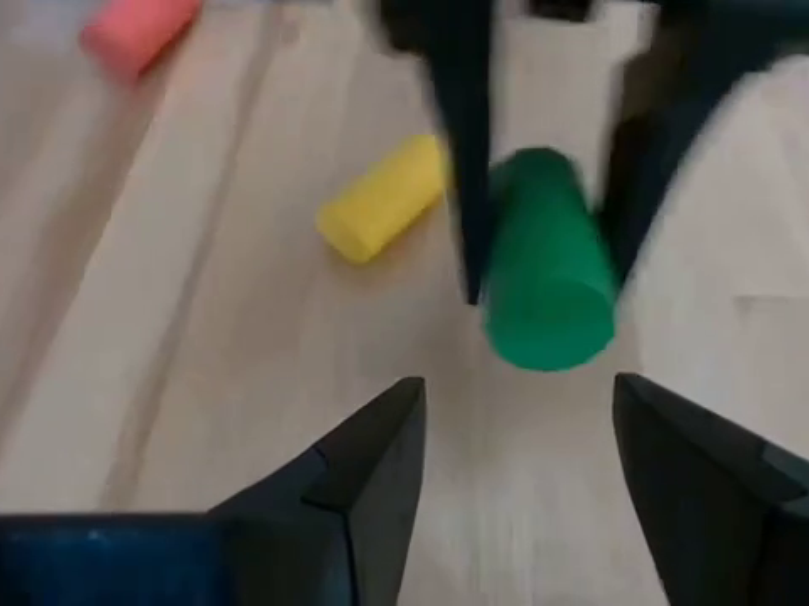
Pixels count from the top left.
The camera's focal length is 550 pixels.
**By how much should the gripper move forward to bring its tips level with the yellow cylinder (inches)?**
It's 5.2 in.

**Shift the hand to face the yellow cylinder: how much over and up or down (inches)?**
Move 1.5 in left and 0.8 in up to align with the yellow cylinder.

